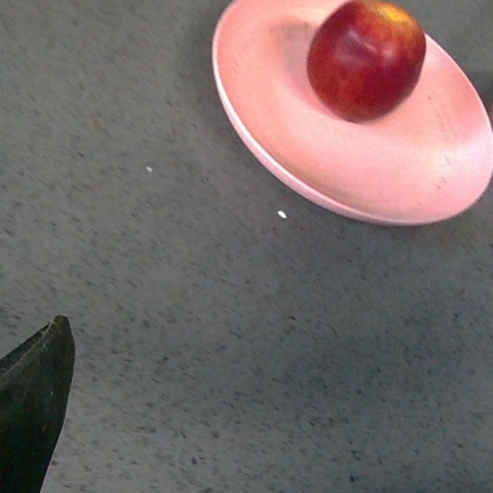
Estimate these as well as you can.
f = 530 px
what depth is the plate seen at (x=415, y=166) at

roughly 390 mm

Should the TCP slide left or right to align with the apple?

right

Is the plate positioned to the left or right of the gripper in this frame?

right

Would moving the gripper 110 mm in its pointing direction leave it still before the apple? (yes/no)

yes

